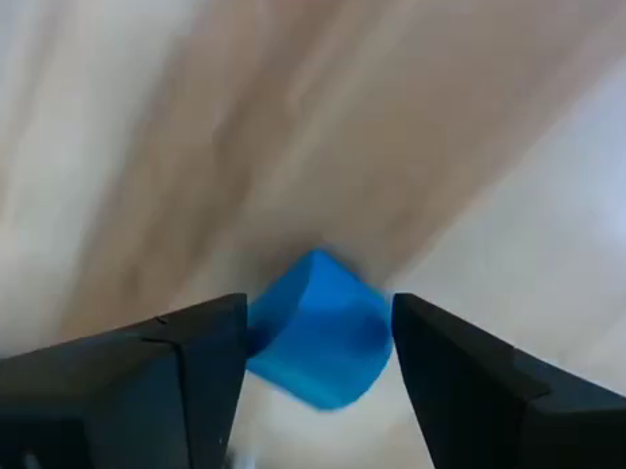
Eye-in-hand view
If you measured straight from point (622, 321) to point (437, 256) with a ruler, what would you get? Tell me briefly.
Approximately 5.9 centimeters.

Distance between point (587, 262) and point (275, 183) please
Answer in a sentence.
They're about 8.1 centimeters apart.

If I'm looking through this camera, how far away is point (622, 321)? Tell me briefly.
Roughly 12.6 centimeters from the viewpoint.

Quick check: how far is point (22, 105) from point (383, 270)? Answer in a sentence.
The distance is about 9.1 centimeters.

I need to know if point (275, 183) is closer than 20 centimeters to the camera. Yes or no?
Yes.

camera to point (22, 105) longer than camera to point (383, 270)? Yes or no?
No.

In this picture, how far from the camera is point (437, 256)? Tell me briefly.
Roughly 11.2 centimeters from the viewpoint.

